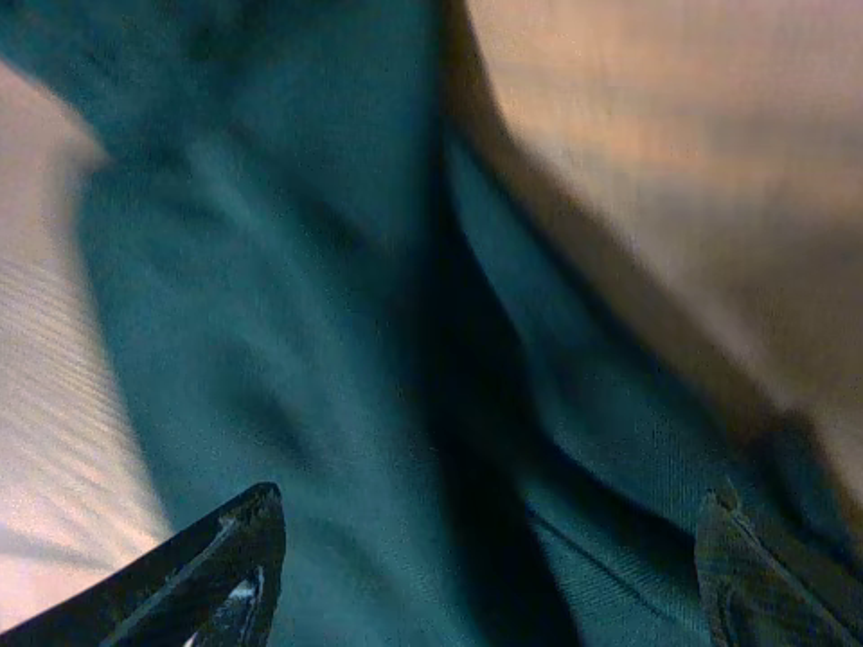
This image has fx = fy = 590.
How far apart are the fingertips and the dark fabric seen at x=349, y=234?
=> 140 millimeters
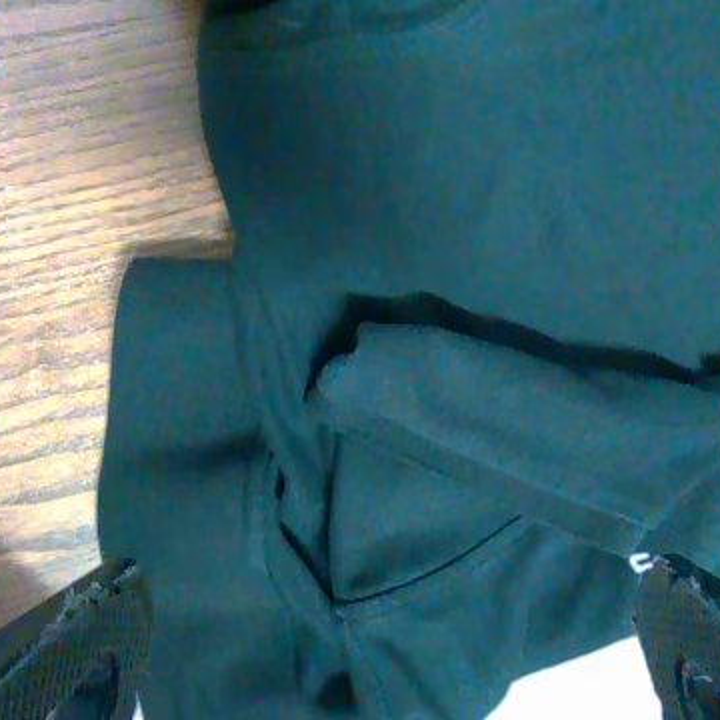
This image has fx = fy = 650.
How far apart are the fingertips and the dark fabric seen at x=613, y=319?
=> 220 millimeters
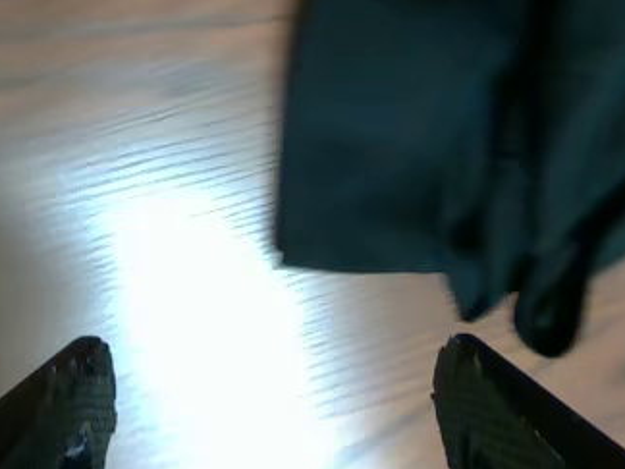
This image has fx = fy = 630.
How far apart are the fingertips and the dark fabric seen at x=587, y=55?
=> 188 millimeters
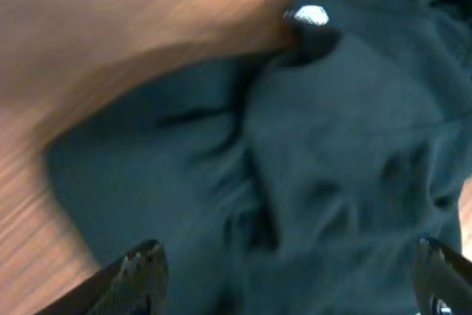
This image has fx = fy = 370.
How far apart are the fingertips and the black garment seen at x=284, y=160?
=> 135 millimeters
